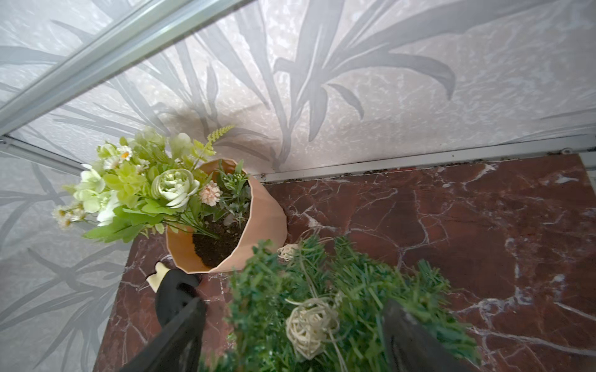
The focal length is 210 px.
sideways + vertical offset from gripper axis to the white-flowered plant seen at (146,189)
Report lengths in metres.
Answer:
Left by 0.192 metres / down by 0.036 metres
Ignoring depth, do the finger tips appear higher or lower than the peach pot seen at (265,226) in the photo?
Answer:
Lower
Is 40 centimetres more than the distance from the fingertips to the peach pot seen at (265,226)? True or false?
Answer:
True
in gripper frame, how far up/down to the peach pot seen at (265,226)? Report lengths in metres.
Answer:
Down by 0.140 metres
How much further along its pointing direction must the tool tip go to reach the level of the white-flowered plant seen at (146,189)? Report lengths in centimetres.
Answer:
About 18.0 centimetres
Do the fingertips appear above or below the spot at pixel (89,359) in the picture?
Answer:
Above
